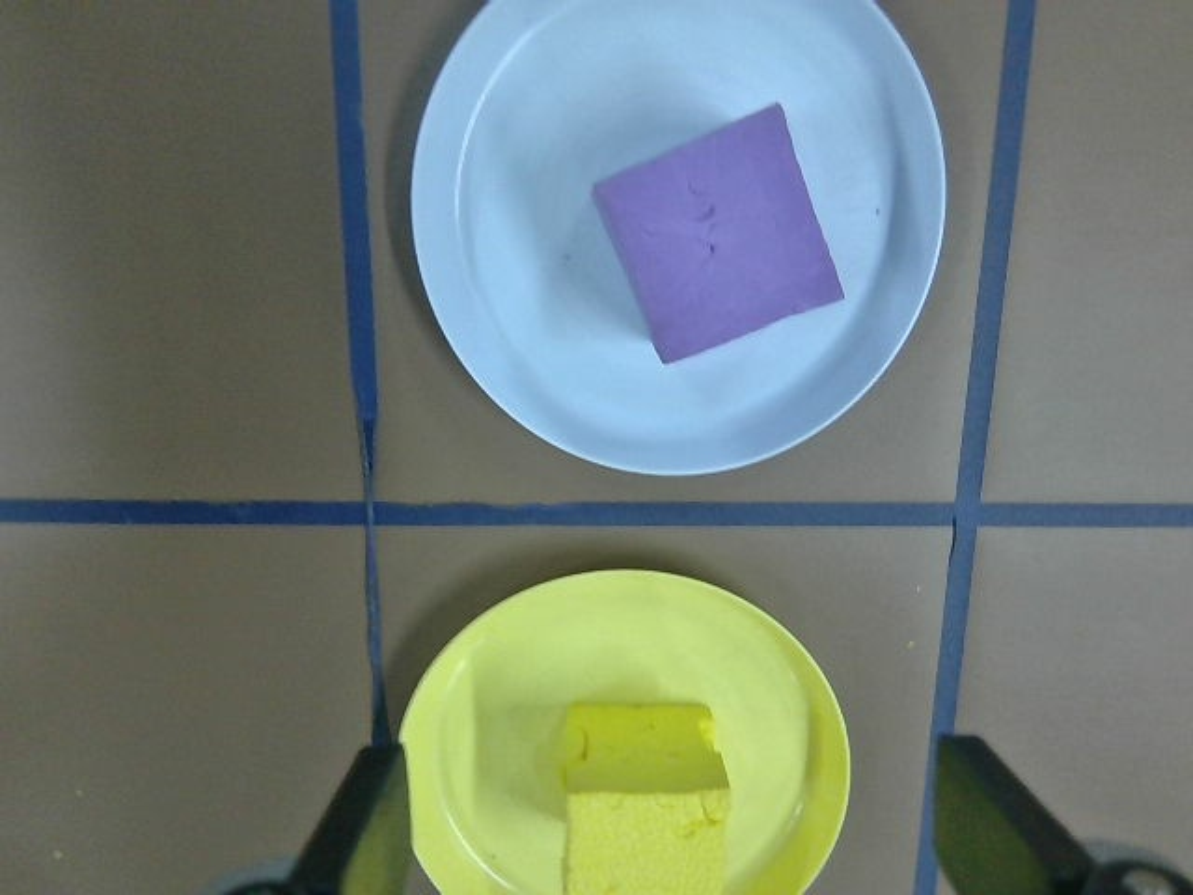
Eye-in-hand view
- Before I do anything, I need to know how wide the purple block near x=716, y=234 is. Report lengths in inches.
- 2.4 inches
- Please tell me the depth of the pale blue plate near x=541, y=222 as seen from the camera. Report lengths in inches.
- 12.6 inches
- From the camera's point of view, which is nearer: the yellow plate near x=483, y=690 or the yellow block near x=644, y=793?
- the yellow block
